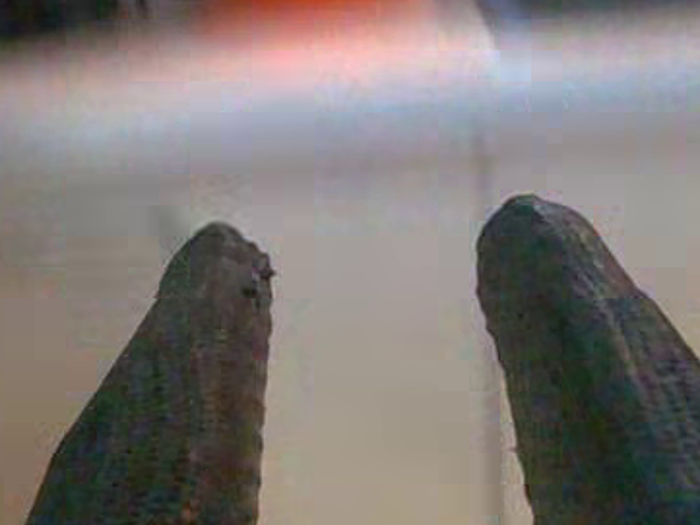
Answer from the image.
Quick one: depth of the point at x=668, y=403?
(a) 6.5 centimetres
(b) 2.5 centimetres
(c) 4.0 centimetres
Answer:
(a) 6.5 centimetres
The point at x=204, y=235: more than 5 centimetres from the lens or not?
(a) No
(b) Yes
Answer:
(b) Yes
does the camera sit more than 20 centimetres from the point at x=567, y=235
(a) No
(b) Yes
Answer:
(a) No
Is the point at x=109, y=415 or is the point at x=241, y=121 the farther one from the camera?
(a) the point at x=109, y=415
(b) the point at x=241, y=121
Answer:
(b) the point at x=241, y=121
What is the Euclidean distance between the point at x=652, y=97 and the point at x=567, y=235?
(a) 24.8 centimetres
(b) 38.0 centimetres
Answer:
(b) 38.0 centimetres
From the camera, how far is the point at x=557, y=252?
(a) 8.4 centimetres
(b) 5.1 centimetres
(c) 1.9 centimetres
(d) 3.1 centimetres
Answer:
(a) 8.4 centimetres
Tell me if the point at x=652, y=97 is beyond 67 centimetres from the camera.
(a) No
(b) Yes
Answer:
(a) No
